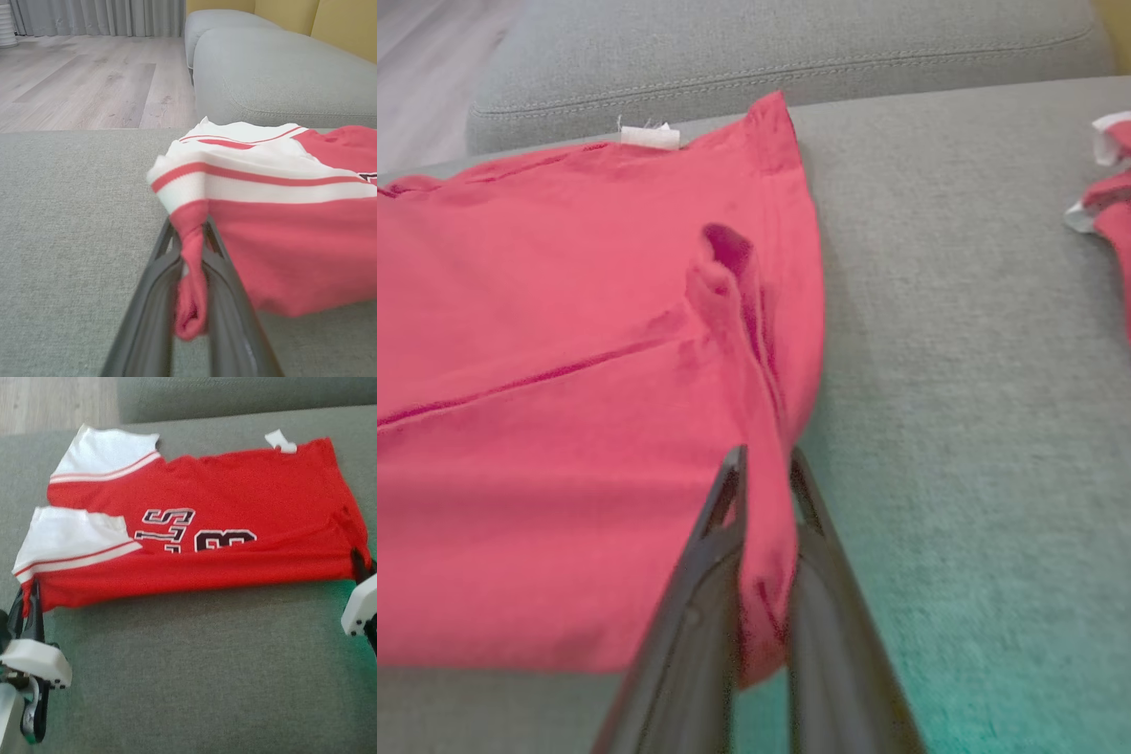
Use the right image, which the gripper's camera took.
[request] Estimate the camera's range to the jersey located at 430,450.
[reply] 136 millimetres
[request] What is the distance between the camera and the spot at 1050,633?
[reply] 99 millimetres
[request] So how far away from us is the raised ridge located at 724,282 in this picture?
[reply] 137 millimetres
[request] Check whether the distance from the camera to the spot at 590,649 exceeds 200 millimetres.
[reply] No
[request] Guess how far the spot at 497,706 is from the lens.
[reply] 102 millimetres
